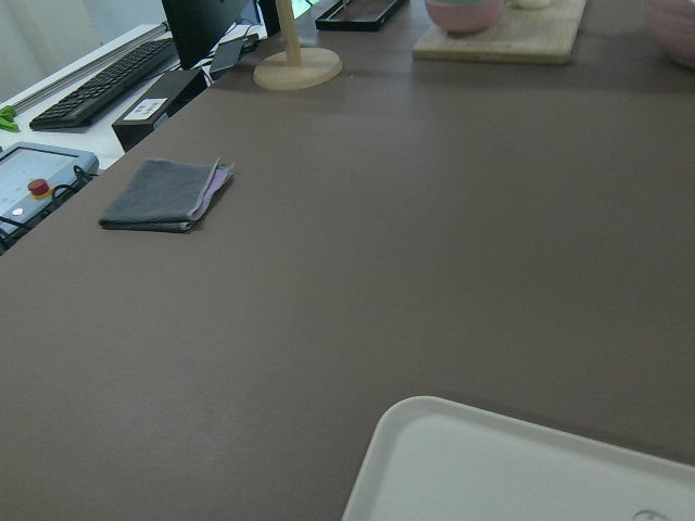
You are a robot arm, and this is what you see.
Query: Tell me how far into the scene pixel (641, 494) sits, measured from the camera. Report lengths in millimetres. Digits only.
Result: 288
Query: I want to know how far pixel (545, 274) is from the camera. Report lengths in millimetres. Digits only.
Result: 409
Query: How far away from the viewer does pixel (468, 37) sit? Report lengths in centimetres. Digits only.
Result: 69.8
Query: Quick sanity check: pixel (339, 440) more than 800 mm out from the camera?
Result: no
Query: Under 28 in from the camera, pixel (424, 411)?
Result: yes
